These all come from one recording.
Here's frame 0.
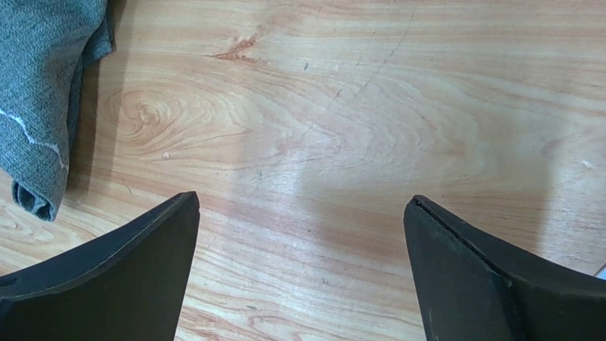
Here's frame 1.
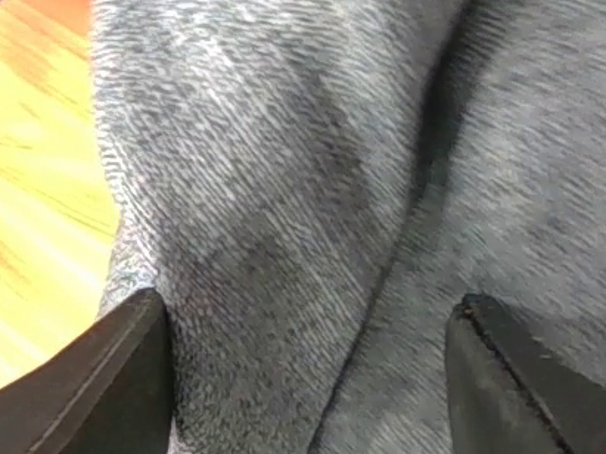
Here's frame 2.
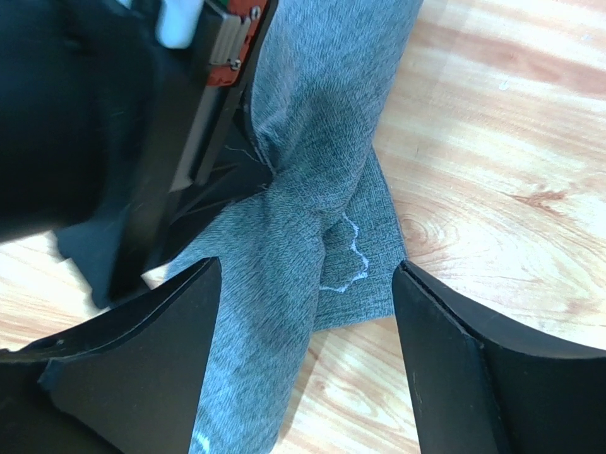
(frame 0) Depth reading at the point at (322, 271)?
192 mm
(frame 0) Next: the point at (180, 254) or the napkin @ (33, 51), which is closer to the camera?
the point at (180, 254)
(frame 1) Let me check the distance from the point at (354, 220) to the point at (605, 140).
38 mm
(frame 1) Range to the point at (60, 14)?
212 mm
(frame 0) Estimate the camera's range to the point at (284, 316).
201 mm
